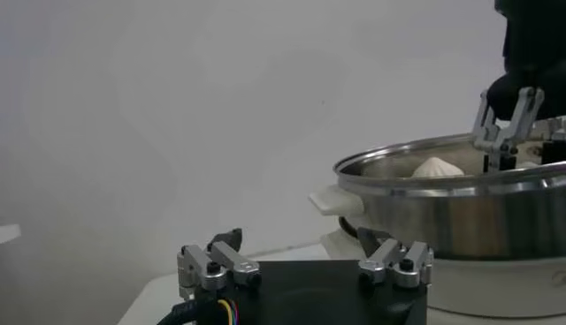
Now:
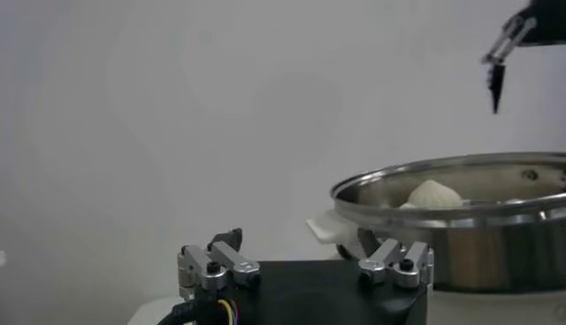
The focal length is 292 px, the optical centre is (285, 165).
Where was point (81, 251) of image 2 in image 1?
[90, 229]
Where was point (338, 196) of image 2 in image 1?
[341, 171]
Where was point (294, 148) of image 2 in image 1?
[297, 128]
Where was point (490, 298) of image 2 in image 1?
[489, 266]
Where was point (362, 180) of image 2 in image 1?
[365, 158]
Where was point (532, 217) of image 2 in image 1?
[534, 185]
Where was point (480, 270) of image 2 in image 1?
[481, 238]
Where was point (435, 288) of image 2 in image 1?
[436, 256]
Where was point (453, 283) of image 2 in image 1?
[453, 251]
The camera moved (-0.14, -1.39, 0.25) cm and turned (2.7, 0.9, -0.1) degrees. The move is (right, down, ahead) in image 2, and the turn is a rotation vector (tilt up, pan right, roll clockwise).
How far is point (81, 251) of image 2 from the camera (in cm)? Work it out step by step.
Same point in image 1: (90, 229)
Lens distortion: small
With the camera's turn undone = (90, 229) rotated by (-2.7, -0.9, 0.1) degrees = (81, 244)
Parallax in y = 244 - 251 = -7 px, too small to triangulate
Depth: about 61.4 cm
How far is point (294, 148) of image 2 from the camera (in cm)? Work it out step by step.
Same point in image 1: (297, 128)
Lens distortion: small
With the camera's turn undone = (297, 128) rotated by (-2.7, -0.9, 0.1) degrees = (292, 142)
Parallax in y = 142 - 148 = -6 px, too small to triangulate
Depth: about 65.5 cm
